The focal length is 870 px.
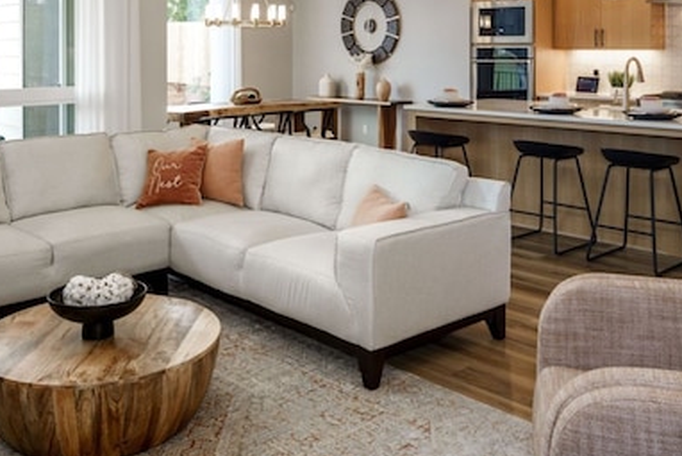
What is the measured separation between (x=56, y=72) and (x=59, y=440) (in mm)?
3661

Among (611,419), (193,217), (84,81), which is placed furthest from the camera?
(84,81)

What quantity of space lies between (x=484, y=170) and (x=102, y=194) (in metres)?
3.19

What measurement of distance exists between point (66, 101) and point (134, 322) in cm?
298

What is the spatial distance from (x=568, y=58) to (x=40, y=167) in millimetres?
6087

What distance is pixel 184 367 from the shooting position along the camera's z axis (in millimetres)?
2952

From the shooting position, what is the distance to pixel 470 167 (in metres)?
7.03

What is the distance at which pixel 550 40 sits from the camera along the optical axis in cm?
889

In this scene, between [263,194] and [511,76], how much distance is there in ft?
15.4

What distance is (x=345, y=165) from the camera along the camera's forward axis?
460cm

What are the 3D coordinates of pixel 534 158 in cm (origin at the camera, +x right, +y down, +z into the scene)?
(147, -53, 662)

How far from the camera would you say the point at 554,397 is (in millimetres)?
2153

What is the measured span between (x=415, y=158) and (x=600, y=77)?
17.4 feet

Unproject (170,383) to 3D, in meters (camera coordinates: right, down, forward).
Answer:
(-0.57, 0.52, 2.92)

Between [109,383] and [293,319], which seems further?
[293,319]

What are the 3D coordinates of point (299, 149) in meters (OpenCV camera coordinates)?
(-0.24, -0.44, 4.89)

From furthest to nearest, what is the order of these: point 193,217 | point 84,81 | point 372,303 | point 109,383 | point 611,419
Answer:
point 84,81, point 193,217, point 372,303, point 109,383, point 611,419

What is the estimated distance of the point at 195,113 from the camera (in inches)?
308

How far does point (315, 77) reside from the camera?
1102 centimetres

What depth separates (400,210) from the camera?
397 centimetres

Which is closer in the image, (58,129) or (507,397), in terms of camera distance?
(507,397)

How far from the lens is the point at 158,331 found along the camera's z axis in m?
3.27

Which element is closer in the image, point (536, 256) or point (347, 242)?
point (347, 242)
